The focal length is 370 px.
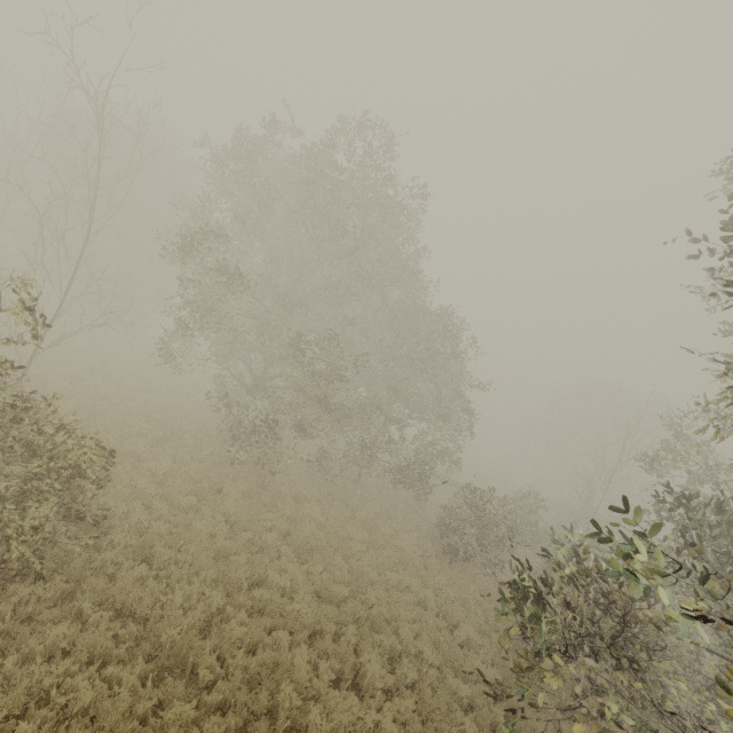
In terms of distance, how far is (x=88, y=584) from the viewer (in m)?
7.64

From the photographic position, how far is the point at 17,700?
549 centimetres

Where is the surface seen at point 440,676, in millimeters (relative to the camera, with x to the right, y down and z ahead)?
(1965, 8242, 9750)

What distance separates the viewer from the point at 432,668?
10.0 m

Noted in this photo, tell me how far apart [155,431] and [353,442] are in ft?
28.7

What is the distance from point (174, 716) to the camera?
236 inches

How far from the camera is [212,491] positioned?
547 inches

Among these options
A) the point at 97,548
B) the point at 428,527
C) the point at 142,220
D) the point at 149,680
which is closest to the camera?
the point at 149,680

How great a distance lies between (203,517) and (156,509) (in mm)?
1508

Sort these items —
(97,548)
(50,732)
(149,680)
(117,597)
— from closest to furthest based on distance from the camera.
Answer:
(50,732)
(149,680)
(117,597)
(97,548)

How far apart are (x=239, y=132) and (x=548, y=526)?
90.3ft

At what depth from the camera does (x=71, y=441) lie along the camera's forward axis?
7570 millimetres

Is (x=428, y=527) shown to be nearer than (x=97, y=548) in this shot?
No

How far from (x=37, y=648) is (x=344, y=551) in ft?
27.8

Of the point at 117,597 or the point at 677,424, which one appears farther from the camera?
the point at 677,424

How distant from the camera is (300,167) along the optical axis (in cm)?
1459

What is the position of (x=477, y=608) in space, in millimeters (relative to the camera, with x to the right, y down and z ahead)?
(4095, 8974, 13578)

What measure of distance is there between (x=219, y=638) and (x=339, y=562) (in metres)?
4.93

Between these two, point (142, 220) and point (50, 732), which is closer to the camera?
point (50, 732)

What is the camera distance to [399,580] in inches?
520

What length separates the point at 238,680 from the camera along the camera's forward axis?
278 inches

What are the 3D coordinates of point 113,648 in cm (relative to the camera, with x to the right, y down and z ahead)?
(-468, 523, 679)
